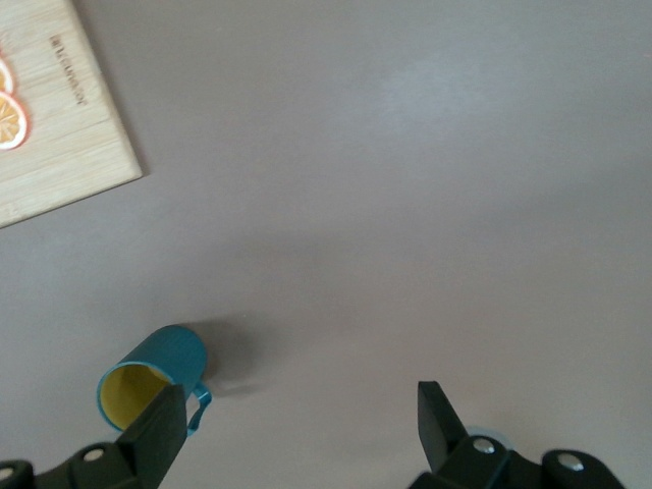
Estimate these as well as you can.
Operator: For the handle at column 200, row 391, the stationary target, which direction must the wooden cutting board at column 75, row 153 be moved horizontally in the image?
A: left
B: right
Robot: B
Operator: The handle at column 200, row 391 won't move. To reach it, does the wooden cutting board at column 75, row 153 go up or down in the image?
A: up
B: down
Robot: B
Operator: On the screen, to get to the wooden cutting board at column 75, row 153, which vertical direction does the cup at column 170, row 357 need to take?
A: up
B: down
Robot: A
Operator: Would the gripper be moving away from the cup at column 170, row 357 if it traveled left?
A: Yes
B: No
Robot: B
